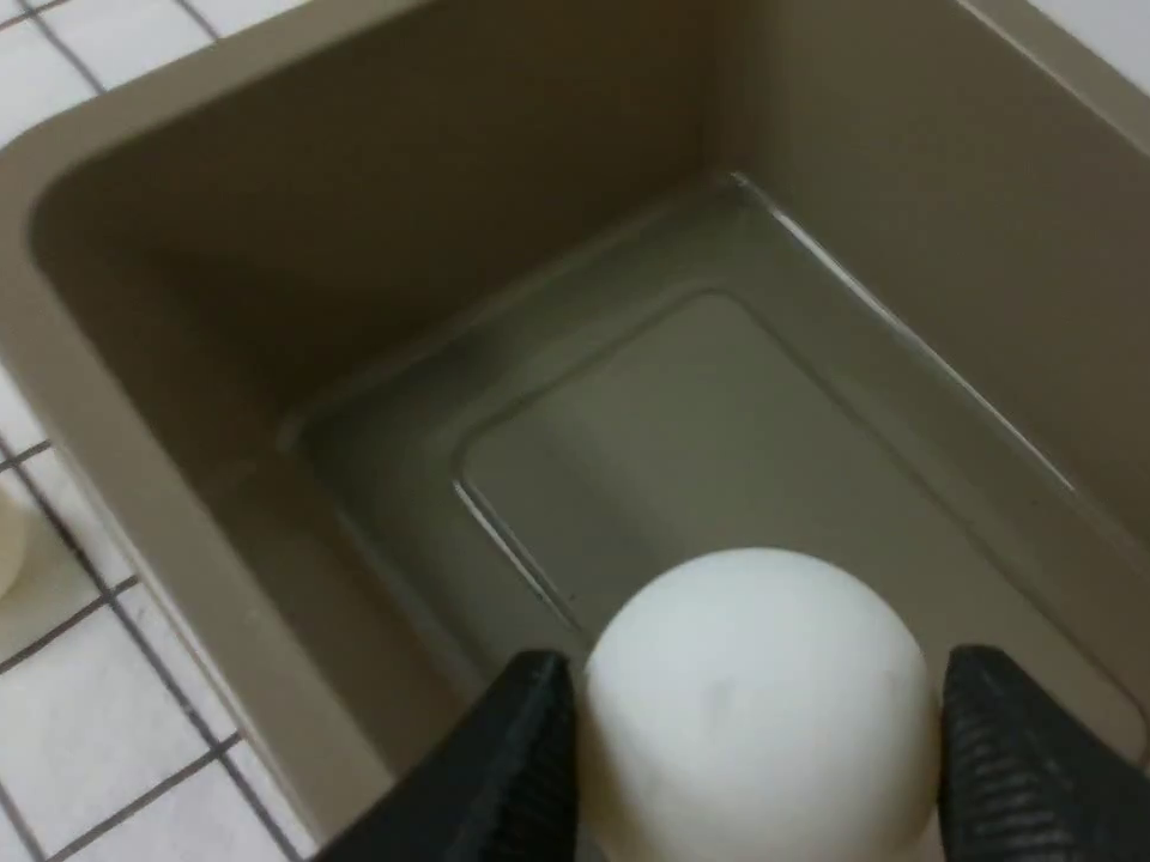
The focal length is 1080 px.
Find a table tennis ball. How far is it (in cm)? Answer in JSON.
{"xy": [758, 708], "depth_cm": 10.2}
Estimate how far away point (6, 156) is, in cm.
20.9
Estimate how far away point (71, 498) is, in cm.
27.2
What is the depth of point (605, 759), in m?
0.107
